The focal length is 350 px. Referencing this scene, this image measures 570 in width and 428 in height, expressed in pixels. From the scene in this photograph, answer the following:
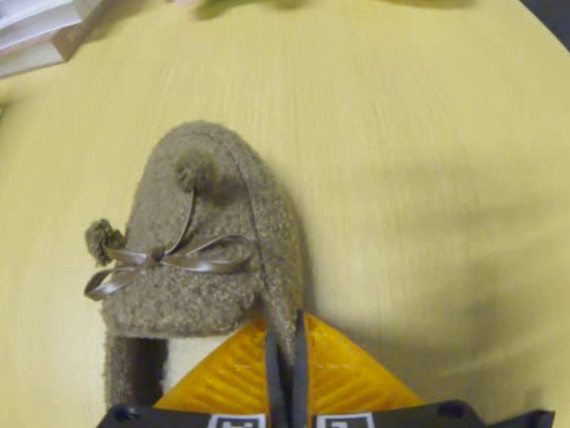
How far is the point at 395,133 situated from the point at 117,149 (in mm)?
224

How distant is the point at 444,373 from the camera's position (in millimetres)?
167

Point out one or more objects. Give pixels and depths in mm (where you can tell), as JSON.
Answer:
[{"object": "thin ribbon bow", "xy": [170, 259]}, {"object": "light wooden table", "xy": [454, 162], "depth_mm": 225}]

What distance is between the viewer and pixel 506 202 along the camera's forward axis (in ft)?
0.682

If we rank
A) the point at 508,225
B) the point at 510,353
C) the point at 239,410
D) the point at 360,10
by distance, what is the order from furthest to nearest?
the point at 360,10 > the point at 508,225 > the point at 510,353 > the point at 239,410

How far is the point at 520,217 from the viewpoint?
202 millimetres

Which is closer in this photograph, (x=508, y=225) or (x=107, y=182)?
(x=508, y=225)

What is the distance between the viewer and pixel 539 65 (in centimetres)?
26.1

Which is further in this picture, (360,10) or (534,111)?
(360,10)

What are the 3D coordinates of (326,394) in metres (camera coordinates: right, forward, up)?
(0.012, 0.096, -0.065)

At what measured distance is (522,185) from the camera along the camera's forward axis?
0.695ft

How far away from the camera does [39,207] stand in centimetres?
25.1

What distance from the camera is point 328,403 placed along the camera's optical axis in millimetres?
90

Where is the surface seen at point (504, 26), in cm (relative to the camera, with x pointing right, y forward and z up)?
(25.4, 29.0, 24.1)

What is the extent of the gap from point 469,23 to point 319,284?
35.1cm

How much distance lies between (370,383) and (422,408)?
26mm

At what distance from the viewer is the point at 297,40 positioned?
0.298 meters

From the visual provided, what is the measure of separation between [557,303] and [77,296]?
0.326 meters
